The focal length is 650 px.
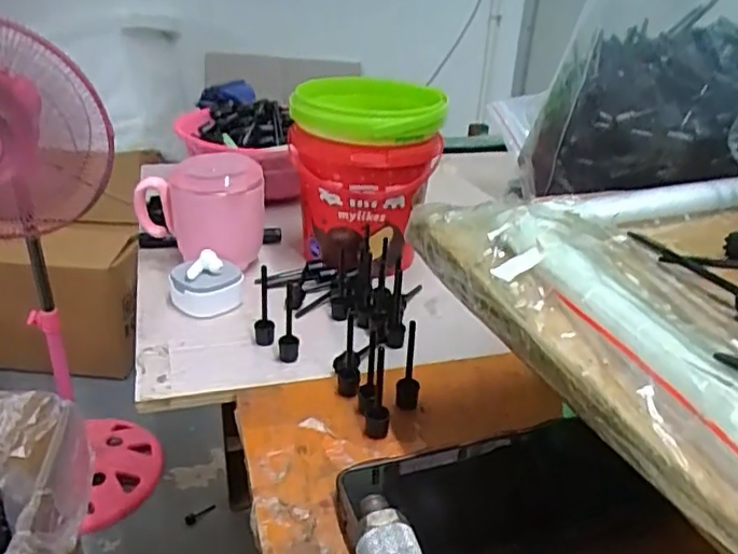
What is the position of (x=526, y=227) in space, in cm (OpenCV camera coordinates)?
(8.0, -2.5, 33.3)

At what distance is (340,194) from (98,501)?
3.192 feet

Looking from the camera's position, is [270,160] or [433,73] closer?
[270,160]

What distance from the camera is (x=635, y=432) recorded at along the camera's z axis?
21.8 cm

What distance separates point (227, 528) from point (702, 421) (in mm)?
1128

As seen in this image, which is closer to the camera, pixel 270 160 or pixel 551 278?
pixel 551 278

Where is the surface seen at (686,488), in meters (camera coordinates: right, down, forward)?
(0.097, 0.065, 0.200)

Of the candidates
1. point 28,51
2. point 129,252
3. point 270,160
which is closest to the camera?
point 270,160

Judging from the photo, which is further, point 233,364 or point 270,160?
point 270,160

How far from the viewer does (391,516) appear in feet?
0.848

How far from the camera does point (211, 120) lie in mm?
728

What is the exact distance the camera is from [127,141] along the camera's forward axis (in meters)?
1.648

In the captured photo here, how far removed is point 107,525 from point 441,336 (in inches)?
37.83

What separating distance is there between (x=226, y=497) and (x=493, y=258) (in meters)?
1.090

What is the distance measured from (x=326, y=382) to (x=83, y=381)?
130.3cm

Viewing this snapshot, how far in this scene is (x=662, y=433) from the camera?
0.700ft

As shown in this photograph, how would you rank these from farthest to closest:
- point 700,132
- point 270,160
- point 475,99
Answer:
point 475,99 → point 270,160 → point 700,132

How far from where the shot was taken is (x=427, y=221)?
376 millimetres

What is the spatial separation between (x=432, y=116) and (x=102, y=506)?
1051 mm

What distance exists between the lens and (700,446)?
20.4cm

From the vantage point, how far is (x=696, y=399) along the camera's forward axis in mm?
215

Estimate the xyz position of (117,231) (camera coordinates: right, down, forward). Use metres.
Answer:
(-0.596, -0.109, 1.555)

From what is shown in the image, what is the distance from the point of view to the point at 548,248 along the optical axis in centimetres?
31.3
